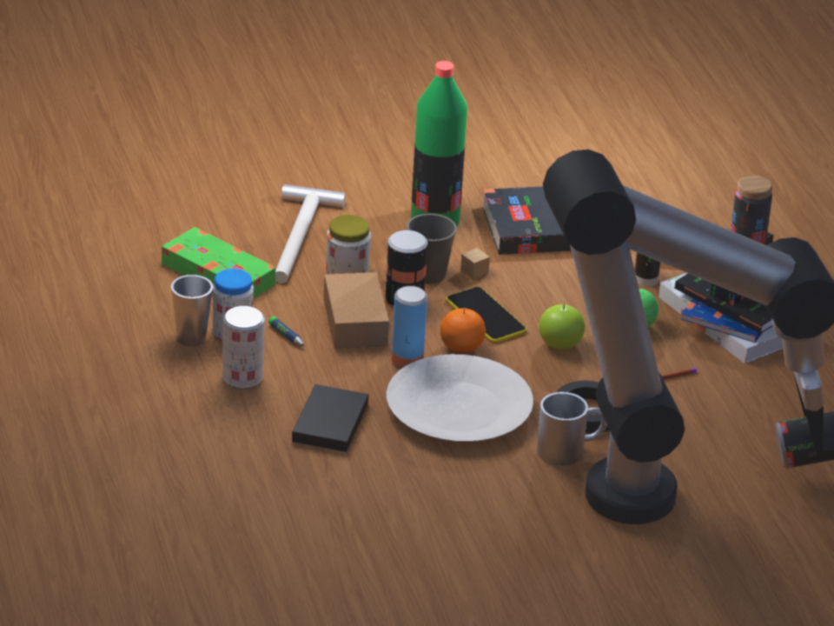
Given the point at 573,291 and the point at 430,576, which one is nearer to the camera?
the point at 430,576

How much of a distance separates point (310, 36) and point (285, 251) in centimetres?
80.0

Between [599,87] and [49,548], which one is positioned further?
[599,87]

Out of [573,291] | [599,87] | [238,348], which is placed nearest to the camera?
[238,348]

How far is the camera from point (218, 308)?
4860 millimetres

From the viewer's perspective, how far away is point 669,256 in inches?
169.74

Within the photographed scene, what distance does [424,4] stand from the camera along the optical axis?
5.891 meters

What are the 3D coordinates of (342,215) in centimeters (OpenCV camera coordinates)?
(-12.6, -16.6, 505.1)

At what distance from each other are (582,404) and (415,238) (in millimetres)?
479

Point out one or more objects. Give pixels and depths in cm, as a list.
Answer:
- block (474,263): 506.8 cm
- box (355,310): 490.0 cm

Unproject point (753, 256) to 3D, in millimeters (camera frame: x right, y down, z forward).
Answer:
(495, -82, 4366)

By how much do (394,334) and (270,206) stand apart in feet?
1.717

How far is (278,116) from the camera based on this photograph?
5504 millimetres

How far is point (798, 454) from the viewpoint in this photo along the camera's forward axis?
4.591 m

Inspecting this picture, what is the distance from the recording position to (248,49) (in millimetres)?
5706

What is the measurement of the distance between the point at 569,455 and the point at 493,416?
0.538 feet

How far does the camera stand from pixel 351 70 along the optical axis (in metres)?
5.659

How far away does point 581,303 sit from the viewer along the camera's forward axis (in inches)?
198.55
